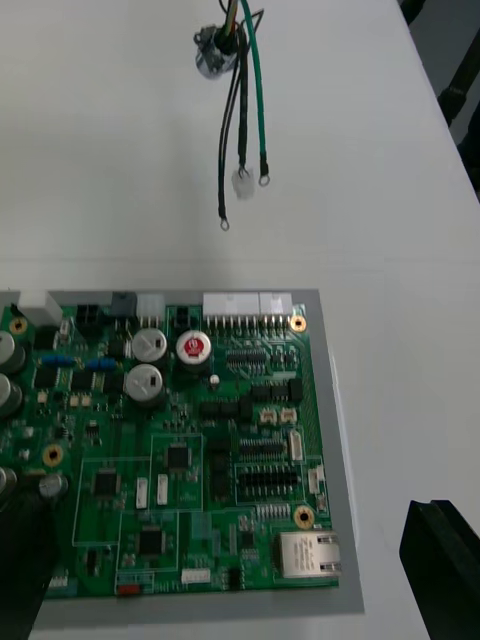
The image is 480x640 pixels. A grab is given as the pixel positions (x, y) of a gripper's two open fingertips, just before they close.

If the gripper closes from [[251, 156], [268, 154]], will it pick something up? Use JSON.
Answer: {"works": true}

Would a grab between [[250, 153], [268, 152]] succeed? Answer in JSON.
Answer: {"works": true}

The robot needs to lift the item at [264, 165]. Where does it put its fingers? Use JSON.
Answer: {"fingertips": [[248, 154], [270, 154]]}

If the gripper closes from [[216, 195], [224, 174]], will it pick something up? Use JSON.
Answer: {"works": false, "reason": "too_narrow"}

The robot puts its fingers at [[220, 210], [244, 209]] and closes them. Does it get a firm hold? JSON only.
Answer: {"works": false, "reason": "off_balance"}

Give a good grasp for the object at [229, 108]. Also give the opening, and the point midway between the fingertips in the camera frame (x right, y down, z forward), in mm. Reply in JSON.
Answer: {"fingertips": [[218, 123], [244, 123]], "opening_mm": 28, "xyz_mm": [-3, -210, 415]}

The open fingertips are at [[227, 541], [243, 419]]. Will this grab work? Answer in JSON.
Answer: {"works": false, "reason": "misses"}

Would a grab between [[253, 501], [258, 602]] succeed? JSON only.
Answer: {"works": false, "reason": "misses"}

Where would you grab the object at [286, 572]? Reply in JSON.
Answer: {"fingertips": [[301, 503], [309, 604]]}

